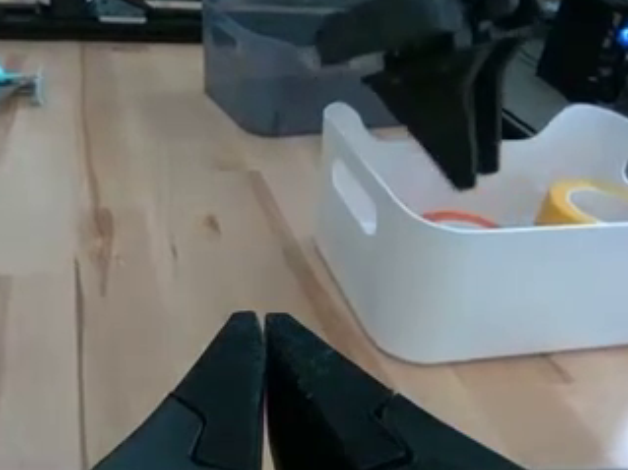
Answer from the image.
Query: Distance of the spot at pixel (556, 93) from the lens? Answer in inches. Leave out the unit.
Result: 138.1
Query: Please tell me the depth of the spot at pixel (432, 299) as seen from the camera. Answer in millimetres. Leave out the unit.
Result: 294
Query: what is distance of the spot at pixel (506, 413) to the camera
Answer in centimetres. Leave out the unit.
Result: 30.2
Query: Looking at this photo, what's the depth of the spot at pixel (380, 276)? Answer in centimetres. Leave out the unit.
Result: 30.8
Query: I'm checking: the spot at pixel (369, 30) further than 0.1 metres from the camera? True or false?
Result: True.
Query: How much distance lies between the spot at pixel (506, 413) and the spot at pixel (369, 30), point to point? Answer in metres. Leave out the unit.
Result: 0.179
